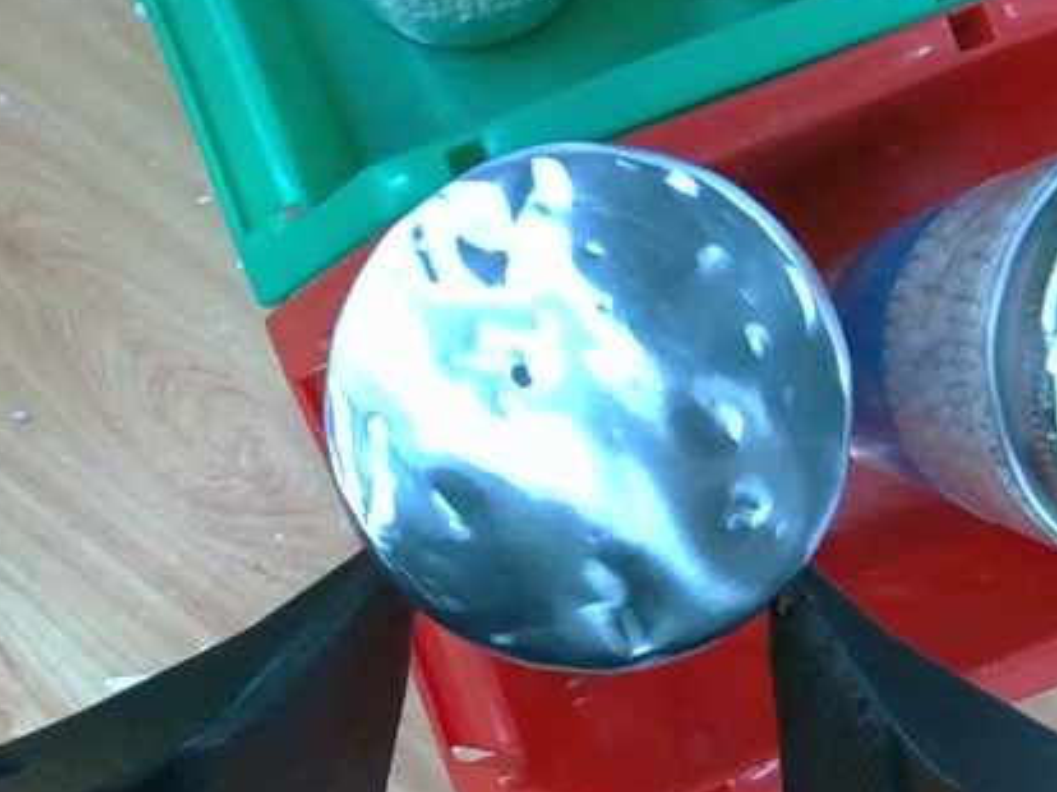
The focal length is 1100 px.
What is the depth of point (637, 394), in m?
0.112
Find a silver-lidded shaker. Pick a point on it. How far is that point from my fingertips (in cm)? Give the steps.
Where the fingertips would meet: at (579, 569), depth: about 14.9 cm
Silver-lidded shaker: at (591, 369), depth: about 11.2 cm
Ahead = object depth - fingertip depth = 11.2 - 14.9 = -3.7 cm
Right of the fingertips: about 0.3 cm
Down from the fingertips: about -2.5 cm
Straight-line distance = sqrt(ahead^2 + right^2 + down^2) = sqrt((-3.7)^2 + 0.3^2 + (-2.5)^2) = 4.5 cm
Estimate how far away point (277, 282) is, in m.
0.228
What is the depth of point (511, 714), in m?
0.231
